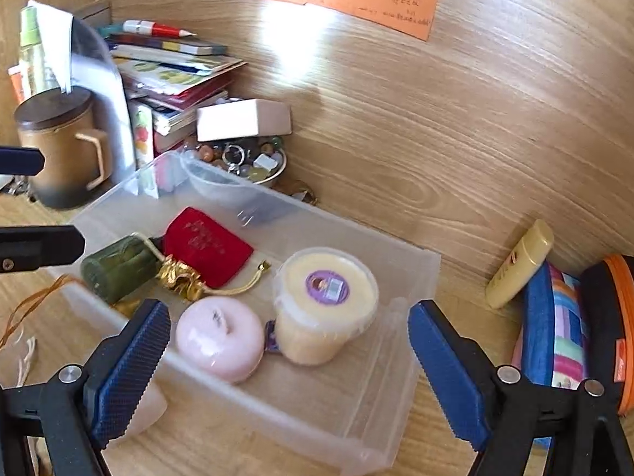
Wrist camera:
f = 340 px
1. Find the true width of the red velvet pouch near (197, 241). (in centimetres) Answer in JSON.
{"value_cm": 7.5}
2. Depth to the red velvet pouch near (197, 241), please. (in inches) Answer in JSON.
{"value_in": 11.3}
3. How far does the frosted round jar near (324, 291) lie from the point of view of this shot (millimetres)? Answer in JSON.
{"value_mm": 211}
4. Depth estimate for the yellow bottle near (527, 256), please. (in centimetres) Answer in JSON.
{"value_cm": 26.0}
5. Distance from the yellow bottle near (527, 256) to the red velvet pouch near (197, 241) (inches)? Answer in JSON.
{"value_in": 12.1}
